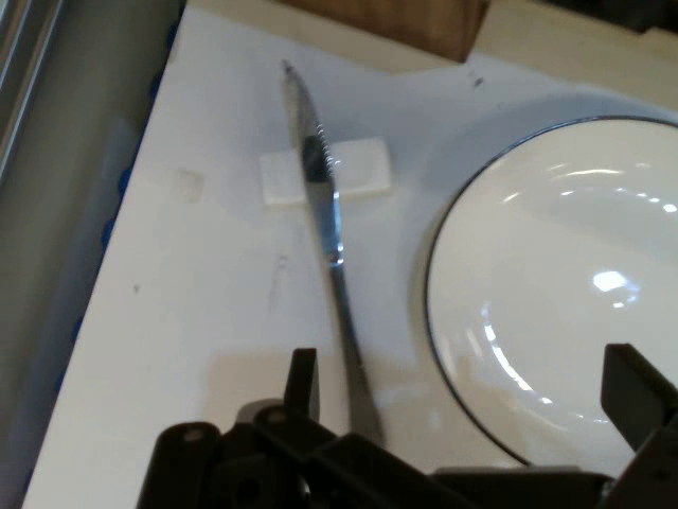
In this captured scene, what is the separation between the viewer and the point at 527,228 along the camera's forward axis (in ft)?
1.148

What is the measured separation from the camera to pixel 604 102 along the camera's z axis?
35.5 centimetres

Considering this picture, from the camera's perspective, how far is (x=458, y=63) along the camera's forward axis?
1.220 ft

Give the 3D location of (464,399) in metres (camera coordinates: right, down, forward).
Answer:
(0.063, 0.074, 0.326)

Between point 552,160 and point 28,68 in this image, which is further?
point 28,68

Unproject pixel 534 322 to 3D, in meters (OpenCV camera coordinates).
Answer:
(0.104, 0.037, 0.344)

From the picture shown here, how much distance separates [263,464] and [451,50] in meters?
0.300

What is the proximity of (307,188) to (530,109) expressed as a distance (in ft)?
0.434

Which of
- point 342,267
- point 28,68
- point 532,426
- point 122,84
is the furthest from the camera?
point 122,84

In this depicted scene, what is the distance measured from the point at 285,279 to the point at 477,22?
17.8 cm

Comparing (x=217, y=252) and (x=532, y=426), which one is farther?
(x=217, y=252)

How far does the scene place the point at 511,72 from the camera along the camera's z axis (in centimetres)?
36.7

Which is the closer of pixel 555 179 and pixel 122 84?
pixel 555 179

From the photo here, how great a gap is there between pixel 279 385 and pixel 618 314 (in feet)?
0.613

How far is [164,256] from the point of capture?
386 millimetres

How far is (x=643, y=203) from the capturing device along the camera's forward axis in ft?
1.122

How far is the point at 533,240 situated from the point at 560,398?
3.32 inches

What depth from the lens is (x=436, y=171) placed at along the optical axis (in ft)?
1.198

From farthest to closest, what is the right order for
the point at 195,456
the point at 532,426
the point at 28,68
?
the point at 28,68 > the point at 532,426 > the point at 195,456

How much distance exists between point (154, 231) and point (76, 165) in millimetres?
330

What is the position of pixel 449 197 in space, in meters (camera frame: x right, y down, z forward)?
(0.062, -0.032, 0.362)

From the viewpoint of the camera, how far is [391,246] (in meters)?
0.364

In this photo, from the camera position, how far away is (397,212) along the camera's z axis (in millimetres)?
366
